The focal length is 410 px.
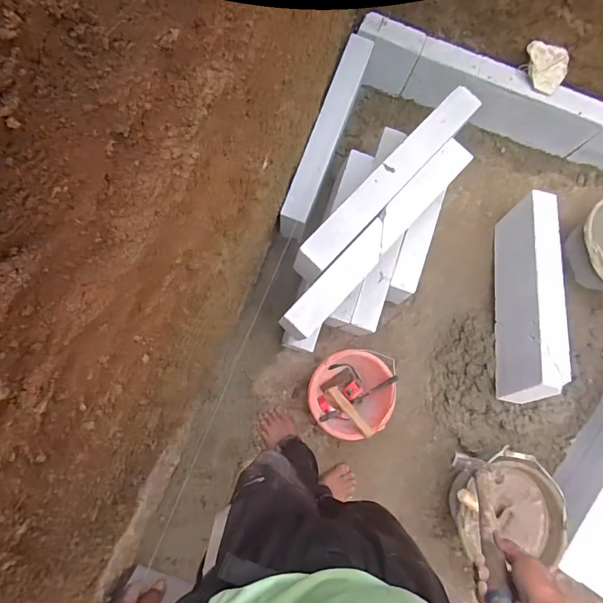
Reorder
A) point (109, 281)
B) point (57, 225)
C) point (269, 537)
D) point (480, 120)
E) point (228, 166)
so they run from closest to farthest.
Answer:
point (57, 225), point (109, 281), point (269, 537), point (228, 166), point (480, 120)

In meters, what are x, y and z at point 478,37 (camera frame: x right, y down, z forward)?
(0.515, -0.770, 1.202)

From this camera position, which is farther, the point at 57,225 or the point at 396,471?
the point at 396,471

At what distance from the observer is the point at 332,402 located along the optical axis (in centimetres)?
122.8

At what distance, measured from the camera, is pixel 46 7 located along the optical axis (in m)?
0.24

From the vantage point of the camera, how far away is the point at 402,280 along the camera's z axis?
1.17 m

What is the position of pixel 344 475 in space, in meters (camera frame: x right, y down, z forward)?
(0.128, 0.522, 1.226)

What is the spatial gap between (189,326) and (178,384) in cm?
14.6

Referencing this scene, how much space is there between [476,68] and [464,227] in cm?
47.8

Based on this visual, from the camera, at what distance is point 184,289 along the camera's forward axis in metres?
0.62

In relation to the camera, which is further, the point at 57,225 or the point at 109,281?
the point at 109,281

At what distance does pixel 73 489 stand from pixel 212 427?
0.69 m

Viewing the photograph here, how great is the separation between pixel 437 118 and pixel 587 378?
94.1 centimetres

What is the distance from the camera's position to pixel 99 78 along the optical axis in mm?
303

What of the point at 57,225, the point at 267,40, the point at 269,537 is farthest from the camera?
the point at 267,40

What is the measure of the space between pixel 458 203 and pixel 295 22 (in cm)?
95.6

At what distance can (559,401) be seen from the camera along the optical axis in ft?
3.92

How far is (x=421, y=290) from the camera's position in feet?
4.37

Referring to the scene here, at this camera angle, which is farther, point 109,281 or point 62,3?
point 109,281

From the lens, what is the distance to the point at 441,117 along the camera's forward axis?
103.3 cm

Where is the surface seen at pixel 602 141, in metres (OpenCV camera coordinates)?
(0.935, -0.496, 1.283)

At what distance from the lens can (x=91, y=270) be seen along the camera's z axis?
0.40m

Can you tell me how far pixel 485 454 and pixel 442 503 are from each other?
20.4 centimetres
